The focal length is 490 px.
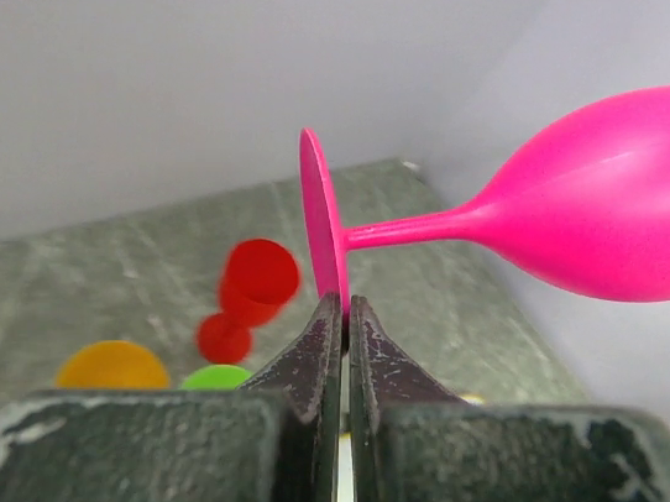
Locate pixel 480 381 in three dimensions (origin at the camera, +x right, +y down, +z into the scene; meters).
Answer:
(0.231, 0.208, 0.763)

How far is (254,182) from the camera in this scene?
0.800 meters

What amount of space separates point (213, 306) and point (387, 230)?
53.4 centimetres

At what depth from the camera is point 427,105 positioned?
89.7cm

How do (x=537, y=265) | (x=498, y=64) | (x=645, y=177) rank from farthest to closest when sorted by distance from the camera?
(x=498, y=64)
(x=537, y=265)
(x=645, y=177)

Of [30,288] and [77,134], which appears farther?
[30,288]

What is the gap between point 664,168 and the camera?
0.145 m

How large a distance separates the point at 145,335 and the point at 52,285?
0.406ft

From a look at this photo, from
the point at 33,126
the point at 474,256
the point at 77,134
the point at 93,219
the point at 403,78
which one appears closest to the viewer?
the point at 33,126

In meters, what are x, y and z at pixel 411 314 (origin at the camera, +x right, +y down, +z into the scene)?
(0.124, 0.103, 0.785)

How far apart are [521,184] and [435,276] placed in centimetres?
71.3

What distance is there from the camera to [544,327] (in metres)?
0.915

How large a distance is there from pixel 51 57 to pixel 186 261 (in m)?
0.306

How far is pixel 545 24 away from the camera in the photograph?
0.775 m

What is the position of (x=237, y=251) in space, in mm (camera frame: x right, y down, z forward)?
(-104, 1, 526)

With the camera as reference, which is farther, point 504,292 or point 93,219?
point 504,292

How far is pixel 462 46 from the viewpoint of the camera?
0.782 meters

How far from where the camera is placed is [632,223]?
15.0 cm

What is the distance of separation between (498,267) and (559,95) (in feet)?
1.134

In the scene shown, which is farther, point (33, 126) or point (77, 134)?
point (77, 134)

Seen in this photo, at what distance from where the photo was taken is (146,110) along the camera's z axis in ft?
1.813

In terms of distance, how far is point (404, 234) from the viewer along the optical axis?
0.159 metres

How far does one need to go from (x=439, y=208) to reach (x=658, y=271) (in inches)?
32.89
